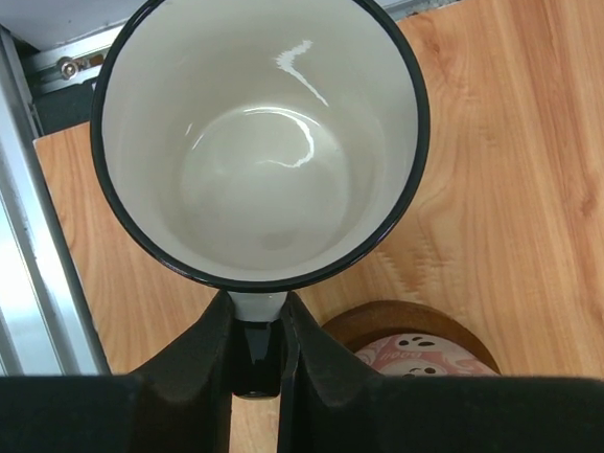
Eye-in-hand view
From the fingertips, how far forward (along the gripper axis) is the brown coaster seen at (381, 318)?
A: 1.2 inches
B: 0.8 inches

A: 1.2 inches

If the gripper were to line up with the brown coaster seen at (381, 318), would it shift left or right?
A: right
B: left

A: right

Is 4 inches more than the distance from the fingertips to the white dark-rimmed mug seen at (261, 113)?
A: No
B: Yes

B: Yes

